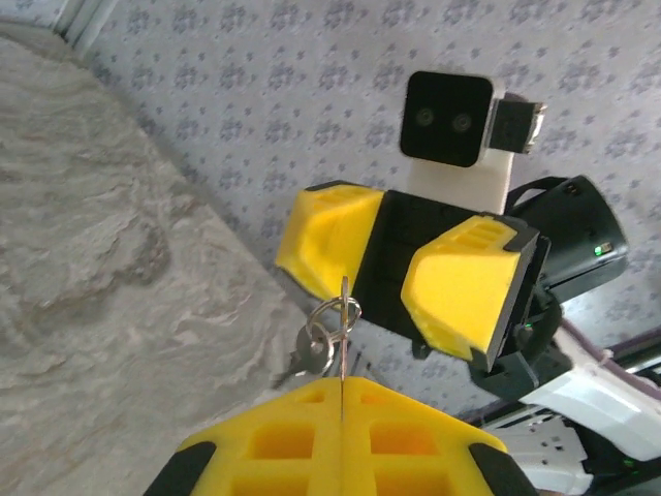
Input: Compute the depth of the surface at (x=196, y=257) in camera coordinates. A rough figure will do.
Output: approx. 609 millimetres
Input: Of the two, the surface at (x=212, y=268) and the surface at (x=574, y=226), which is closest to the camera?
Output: the surface at (x=574, y=226)
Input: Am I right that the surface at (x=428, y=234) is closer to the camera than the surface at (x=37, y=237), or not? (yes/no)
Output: yes
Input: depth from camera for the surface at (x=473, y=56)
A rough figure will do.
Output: approx. 580 millimetres
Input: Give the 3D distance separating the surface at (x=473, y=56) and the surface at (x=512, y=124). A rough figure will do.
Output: approx. 467 millimetres
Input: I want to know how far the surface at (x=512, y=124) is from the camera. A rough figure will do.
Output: approx. 185 millimetres
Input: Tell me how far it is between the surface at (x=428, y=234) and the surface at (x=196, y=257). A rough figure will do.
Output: approx. 485 millimetres
